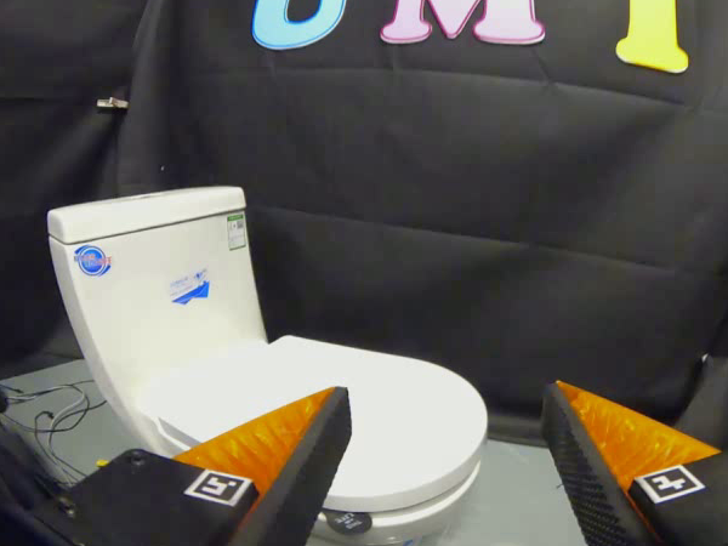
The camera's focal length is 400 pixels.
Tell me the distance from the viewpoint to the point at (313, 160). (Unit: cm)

Maybe 95.4cm.

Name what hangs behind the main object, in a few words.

Black fabric backdrop

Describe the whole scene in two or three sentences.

A white toilet with a closed lid and stickers on its tank stands on a grey floor in front of black fabric. Parts of colourful letters show along the top of the backdrop, and some cables lie on the floor at the left. Two black and orange gripper fingers with square black-and-white markers reach in from the bottom.

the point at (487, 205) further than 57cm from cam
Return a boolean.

true

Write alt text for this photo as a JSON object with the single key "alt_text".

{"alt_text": "A white toilet with its lid closed in front of a black curtain, with orange and black gripper fingers in the foreground."}

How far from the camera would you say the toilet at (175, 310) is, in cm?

60.7cm or so.

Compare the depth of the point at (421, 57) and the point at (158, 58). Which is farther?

The point at (158, 58) is further.

